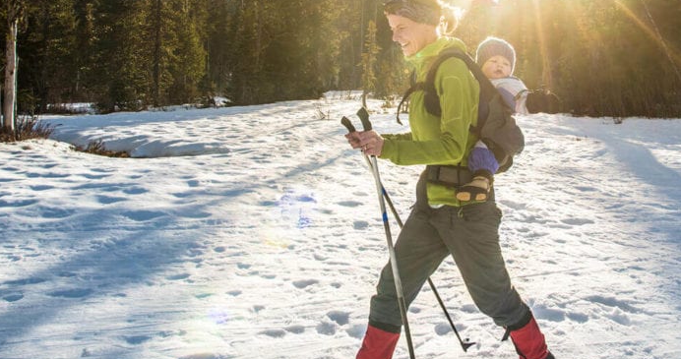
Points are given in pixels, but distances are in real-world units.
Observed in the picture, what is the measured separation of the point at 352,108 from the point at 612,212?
47.8ft

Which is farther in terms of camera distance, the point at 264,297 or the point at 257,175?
the point at 257,175

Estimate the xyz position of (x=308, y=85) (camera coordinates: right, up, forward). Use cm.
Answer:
(-218, 645, 3155)

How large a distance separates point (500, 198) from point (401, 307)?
4.88m

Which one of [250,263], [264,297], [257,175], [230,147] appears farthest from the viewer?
[230,147]

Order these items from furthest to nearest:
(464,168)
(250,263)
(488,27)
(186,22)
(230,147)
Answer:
(186,22) → (488,27) → (230,147) → (250,263) → (464,168)

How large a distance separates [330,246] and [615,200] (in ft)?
14.3

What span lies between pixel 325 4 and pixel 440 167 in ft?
114

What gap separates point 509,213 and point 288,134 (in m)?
6.85

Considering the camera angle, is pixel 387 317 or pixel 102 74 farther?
pixel 102 74

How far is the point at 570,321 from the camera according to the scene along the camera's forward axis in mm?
3288

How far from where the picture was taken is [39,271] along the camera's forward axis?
391cm

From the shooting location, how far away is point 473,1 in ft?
72.7

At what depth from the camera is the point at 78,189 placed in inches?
245

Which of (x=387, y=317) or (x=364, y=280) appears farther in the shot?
(x=364, y=280)

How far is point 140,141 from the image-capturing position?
34.7 feet

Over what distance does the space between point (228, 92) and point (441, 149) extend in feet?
105

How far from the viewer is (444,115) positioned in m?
2.03

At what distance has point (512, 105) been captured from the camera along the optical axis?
2.16 meters

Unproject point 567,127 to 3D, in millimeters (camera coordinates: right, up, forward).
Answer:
(6859, 1578, 13898)

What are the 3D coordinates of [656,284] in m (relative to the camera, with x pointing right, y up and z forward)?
(2.62, -0.87, 3.80)

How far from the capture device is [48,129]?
1122cm

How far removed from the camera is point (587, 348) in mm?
2935
